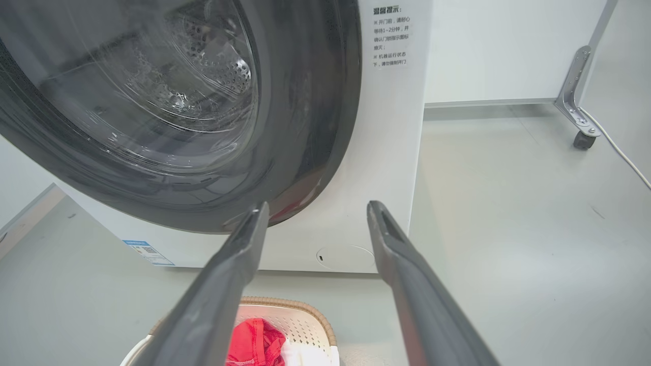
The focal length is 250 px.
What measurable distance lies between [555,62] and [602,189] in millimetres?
406

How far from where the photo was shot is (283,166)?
0.298m

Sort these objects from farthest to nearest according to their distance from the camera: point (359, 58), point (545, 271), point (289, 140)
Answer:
point (545, 271)
point (289, 140)
point (359, 58)

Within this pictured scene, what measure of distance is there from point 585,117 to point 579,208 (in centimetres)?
36.1

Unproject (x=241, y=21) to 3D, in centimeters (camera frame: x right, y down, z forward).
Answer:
(-7.3, -15.6, 21.1)

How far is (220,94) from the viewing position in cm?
31.8

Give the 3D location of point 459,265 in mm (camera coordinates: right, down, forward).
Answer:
(296, 140, 546)

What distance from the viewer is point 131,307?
1.962ft

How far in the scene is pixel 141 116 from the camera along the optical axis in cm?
34.9

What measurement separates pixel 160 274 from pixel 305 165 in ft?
2.006

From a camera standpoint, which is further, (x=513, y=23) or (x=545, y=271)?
(x=513, y=23)

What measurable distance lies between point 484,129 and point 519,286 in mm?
625

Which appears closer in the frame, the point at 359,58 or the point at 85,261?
the point at 359,58

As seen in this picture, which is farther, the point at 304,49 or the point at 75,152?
the point at 75,152

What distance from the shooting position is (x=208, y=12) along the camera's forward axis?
250mm

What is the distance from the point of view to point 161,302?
23.42 inches

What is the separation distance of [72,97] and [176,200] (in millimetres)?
184

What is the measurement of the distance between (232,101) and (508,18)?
0.814m

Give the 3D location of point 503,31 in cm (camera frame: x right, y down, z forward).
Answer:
(50.9, -49.0, 68.5)

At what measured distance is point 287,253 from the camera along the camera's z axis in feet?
1.677

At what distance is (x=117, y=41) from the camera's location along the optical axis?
0.941 ft

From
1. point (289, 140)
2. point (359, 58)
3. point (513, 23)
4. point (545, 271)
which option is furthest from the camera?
point (513, 23)

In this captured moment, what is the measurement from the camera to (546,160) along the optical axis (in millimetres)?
724
